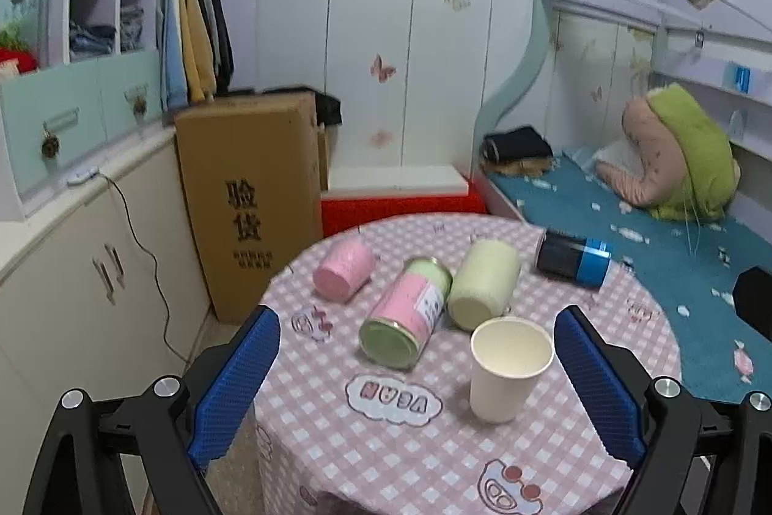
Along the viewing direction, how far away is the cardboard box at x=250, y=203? 46.0 inches
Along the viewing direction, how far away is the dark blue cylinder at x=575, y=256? 20.3 inches
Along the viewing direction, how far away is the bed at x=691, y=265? 42.2 inches
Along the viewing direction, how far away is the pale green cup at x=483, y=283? 16.8 inches
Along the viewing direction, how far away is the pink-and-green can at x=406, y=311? 14.9 inches
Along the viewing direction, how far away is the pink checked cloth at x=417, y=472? 10.6 inches
